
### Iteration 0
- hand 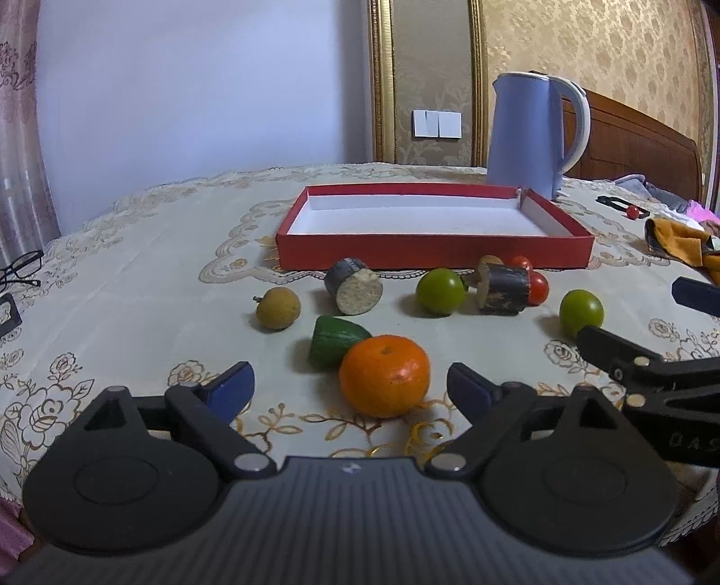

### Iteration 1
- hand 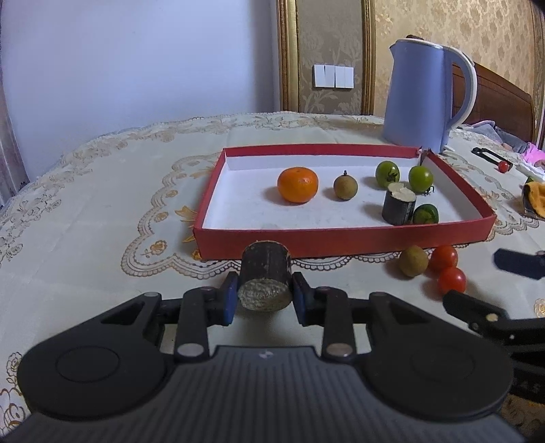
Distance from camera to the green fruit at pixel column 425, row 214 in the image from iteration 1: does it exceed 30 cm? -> No.
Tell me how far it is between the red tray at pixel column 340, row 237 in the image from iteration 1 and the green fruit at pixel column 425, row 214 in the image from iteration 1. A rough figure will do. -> Approx. 10 cm.
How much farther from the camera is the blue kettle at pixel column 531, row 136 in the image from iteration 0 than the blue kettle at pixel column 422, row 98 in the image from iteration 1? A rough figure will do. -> 9 cm.
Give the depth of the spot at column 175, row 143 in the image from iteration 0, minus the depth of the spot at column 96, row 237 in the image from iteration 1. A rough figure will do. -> 68 cm.
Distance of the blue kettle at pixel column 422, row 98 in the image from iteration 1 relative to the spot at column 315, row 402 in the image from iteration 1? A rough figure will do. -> Approx. 51 cm.
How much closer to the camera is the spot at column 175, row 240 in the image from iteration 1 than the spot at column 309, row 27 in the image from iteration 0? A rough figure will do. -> 60 cm.
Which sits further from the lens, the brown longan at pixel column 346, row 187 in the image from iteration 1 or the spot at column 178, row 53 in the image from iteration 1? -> The spot at column 178, row 53 in the image from iteration 1.
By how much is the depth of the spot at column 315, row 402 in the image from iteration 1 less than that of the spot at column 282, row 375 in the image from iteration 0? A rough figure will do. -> 14 cm.
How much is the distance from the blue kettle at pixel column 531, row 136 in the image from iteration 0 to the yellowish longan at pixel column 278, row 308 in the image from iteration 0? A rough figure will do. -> Approx. 52 cm.
